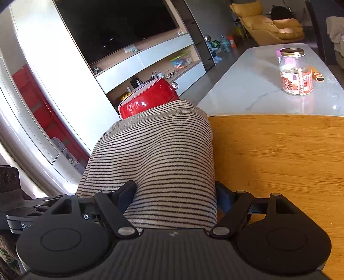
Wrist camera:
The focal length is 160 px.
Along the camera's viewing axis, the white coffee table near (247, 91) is twenty-three inches out.
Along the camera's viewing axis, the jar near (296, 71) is fourteen inches out.
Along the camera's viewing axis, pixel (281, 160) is six inches out.
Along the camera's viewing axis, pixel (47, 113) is forty-six inches out.
